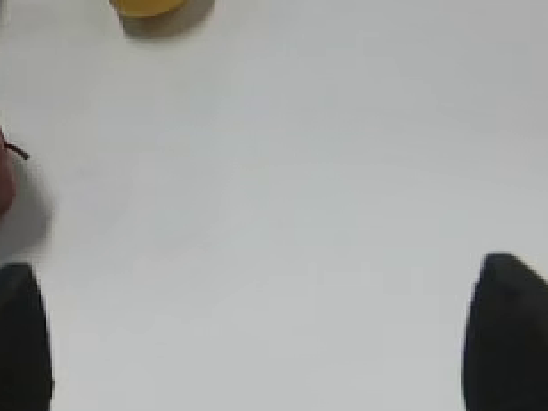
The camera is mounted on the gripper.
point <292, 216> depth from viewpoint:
15.5 inches
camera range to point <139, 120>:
16.8 inches
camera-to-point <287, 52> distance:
17.9 inches
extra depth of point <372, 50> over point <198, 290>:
3.1 inches
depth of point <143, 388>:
13.8 inches
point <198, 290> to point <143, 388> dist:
1.9 inches
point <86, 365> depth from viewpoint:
14.0 inches
